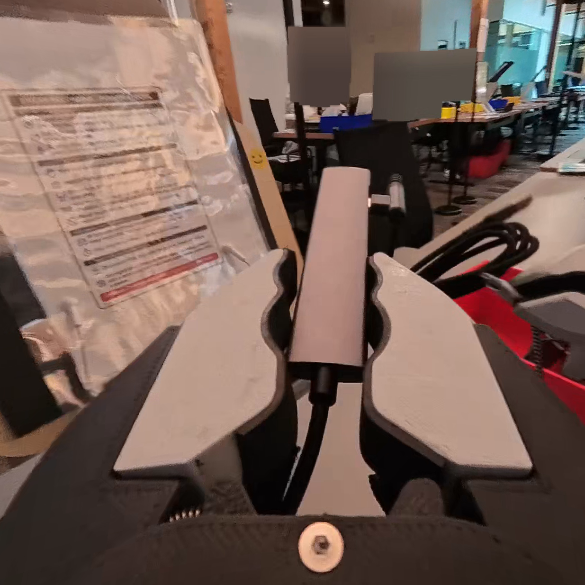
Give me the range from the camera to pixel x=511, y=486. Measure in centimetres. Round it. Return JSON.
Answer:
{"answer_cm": 6}
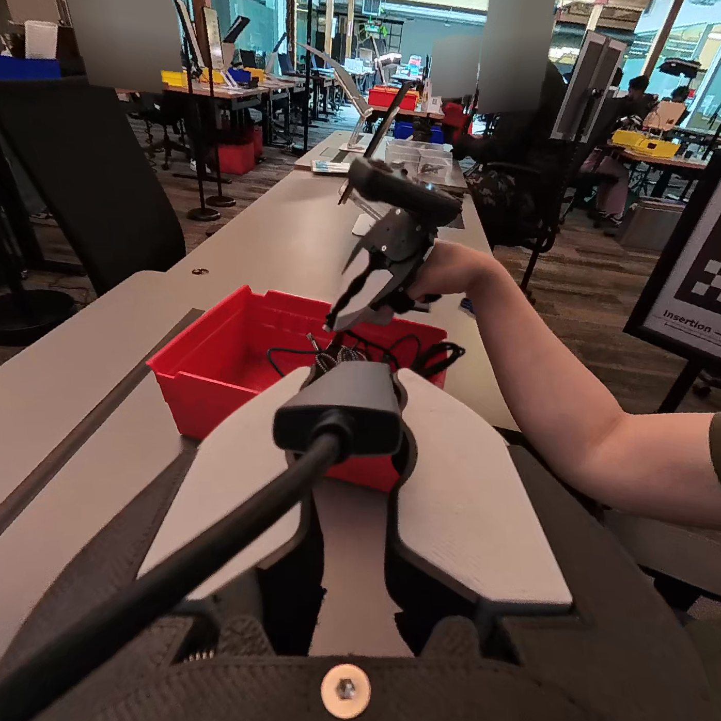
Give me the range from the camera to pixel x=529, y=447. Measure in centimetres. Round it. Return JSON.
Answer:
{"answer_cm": 50}
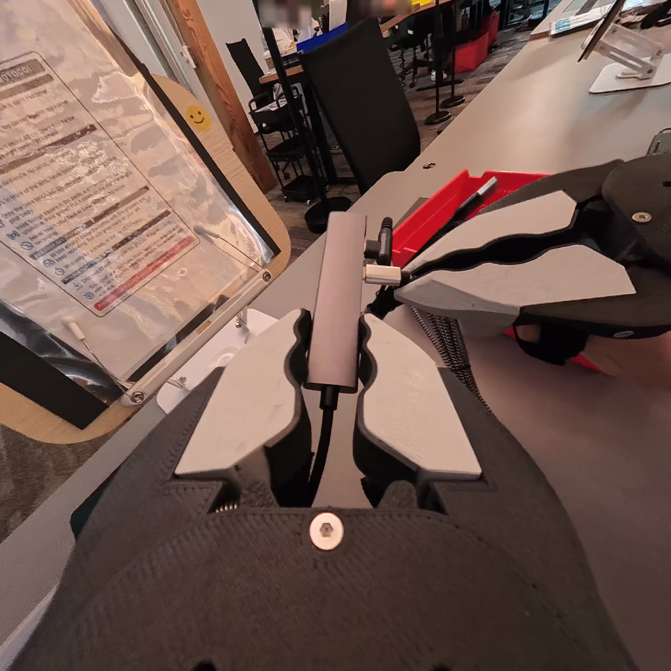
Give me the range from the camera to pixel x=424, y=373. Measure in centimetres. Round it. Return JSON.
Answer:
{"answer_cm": 9}
